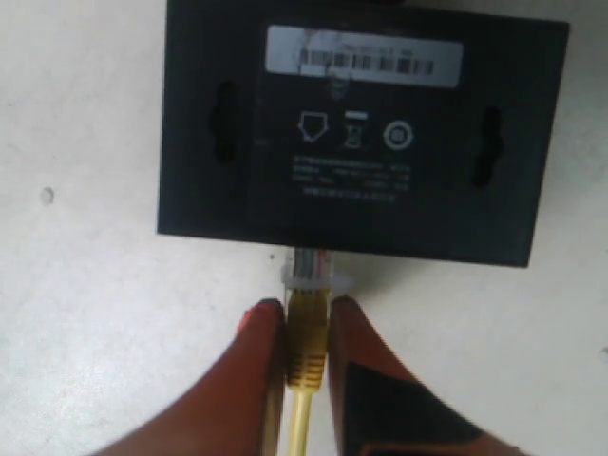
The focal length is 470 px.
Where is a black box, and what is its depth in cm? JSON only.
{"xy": [361, 123], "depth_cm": 9.7}
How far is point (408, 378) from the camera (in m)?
0.081
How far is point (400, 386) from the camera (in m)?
0.078
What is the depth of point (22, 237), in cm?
13.1
